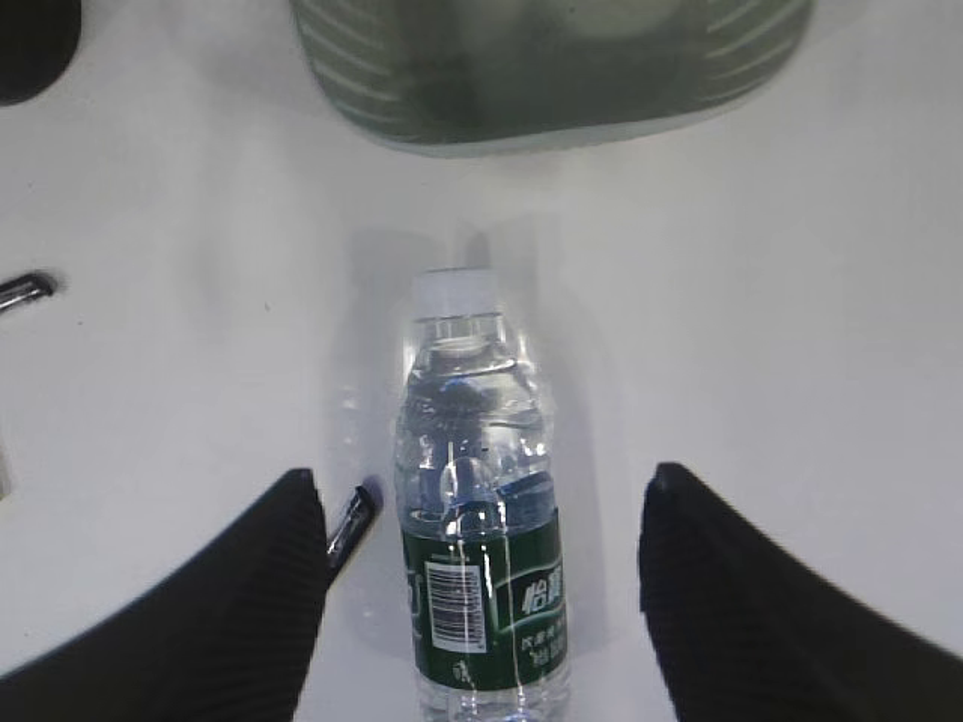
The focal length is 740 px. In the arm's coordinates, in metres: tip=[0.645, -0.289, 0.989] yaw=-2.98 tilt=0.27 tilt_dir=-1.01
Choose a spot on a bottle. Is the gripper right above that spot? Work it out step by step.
Bottle: pixel (482, 543)
Spot straight below the gripper: (516, 313)
Error right in the picture: about -0.010 m
Error up in the picture: about -0.072 m
Picture right, in the arm's axes = (cos(yaw), sin(yaw)) = (cos(-2.98), sin(-2.98)) = (-0.987, -0.161)
Picture up, in the arm's axes = (-sin(yaw), cos(yaw)) = (0.161, -0.987)
Move = error right * picture right + error up * picture up = -0.010 * (-0.987, -0.161) + (-0.072) * (0.161, -0.987) = (-0.002, 0.073) m
New position = tip + move = (0.645, -0.289) + (-0.002, 0.073) = (0.643, -0.216) m
Distance to move = sqrt((-0.002)^2 + 0.073^2) = 0.073 m
Lined up (within 0.02 m)? 0.073 >= 0.02, so no
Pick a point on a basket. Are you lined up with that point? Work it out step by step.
Basket: pixel (557, 77)
Spot straight below the gripper: (516, 313)
Error right in the picture: about 0.015 m
Error up in the picture: about 0.094 m
Picture right, in the arm's axes = (cos(yaw), sin(yaw)) = (cos(-2.98), sin(-2.98)) = (-0.987, -0.161)
Picture up, in the arm's axes = (-sin(yaw), cos(yaw)) = (0.161, -0.987)
Move = error right * picture right + error up * picture up = 0.015 * (-0.987, -0.161) + 0.094 * (0.161, -0.987) = (0.000, -0.095) m
New position = tip + move = (0.645, -0.289) + (0.000, -0.095) = (0.645, -0.384) m
Distance to move = sqrt(0.000^2 + (-0.095)^2) = 0.095 m
Lined up (within 0.02 m)? 0.095 >= 0.02, so no
